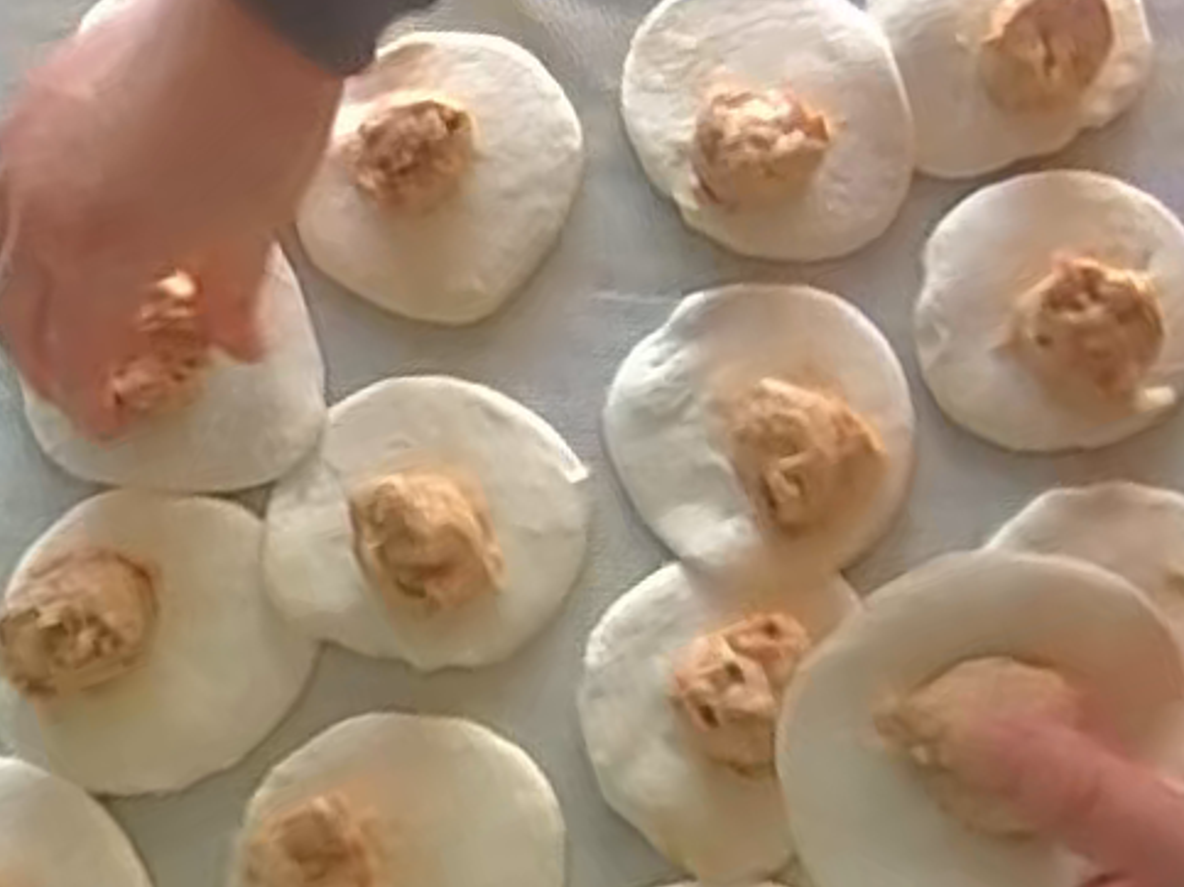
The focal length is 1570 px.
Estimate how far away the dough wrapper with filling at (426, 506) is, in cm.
46.8
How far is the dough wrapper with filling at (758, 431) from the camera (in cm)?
47.5
